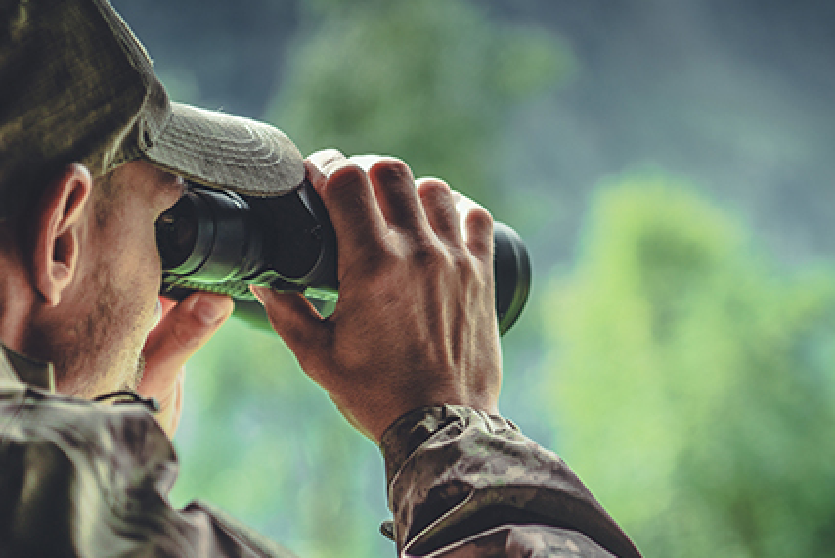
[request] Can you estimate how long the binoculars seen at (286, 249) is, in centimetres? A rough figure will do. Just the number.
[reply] 17
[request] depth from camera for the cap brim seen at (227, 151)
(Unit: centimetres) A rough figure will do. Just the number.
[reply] 63
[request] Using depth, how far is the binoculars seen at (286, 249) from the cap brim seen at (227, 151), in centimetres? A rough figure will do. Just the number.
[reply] 6
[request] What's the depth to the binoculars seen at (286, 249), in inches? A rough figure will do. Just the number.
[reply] 26
